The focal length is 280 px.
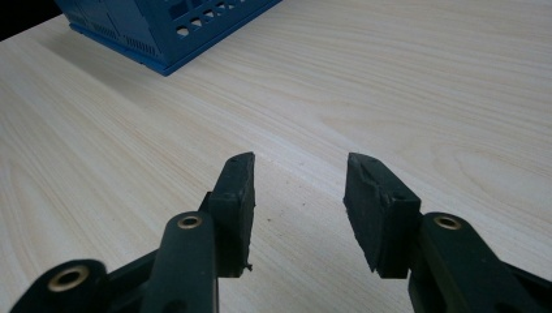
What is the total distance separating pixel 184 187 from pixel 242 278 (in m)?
0.075

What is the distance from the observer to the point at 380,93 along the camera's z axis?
221mm

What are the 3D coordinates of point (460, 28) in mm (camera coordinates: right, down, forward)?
(174, -120, 264)

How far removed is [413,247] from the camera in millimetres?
72

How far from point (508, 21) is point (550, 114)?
0.126m

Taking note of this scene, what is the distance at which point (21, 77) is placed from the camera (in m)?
0.324

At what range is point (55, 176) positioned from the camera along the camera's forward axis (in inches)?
8.39

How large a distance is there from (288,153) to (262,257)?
0.073m

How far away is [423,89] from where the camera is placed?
21.7 cm

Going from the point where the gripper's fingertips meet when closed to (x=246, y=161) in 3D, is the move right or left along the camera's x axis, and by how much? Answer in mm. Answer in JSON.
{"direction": "left", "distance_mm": 18}

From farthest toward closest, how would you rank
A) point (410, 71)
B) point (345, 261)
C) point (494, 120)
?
point (410, 71), point (494, 120), point (345, 261)

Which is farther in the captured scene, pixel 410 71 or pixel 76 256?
pixel 410 71

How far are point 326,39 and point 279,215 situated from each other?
0.198 meters

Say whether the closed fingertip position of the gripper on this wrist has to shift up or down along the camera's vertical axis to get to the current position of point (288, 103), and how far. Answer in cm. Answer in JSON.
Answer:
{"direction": "up", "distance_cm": 4.9}

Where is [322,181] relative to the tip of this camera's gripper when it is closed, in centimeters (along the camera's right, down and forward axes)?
(2.0, 1.0, 6.5)

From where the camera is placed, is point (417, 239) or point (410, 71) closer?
point (417, 239)

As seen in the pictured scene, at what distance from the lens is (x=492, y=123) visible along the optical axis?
187 millimetres

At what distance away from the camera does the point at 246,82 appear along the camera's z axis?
255mm

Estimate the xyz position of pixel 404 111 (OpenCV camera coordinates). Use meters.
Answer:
(0.094, -0.032, 0.205)

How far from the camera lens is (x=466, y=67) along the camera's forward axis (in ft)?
0.743

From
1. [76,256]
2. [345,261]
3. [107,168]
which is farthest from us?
[107,168]

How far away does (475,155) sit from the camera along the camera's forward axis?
173 mm

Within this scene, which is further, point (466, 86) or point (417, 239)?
point (466, 86)

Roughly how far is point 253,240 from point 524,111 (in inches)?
7.80

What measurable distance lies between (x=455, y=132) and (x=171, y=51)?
254 millimetres

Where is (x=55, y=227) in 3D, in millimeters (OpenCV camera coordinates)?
(-144, 46, 183)

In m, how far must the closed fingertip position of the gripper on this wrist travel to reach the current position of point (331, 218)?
0.060
